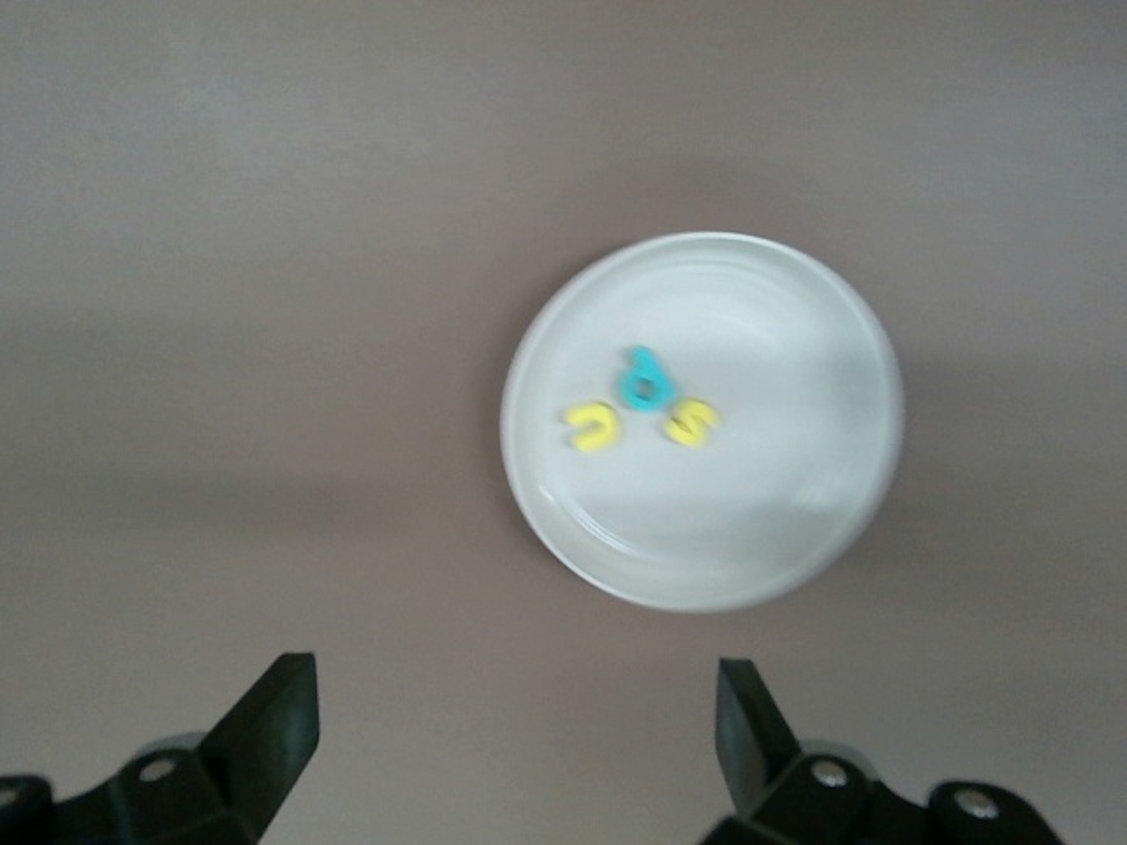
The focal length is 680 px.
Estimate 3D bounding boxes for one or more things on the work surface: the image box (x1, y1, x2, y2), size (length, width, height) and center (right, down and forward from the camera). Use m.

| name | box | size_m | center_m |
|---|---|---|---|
| white plate | [502, 232, 902, 611] | [0.198, 0.197, 0.023] | [0.070, 0.005, 0.358] |

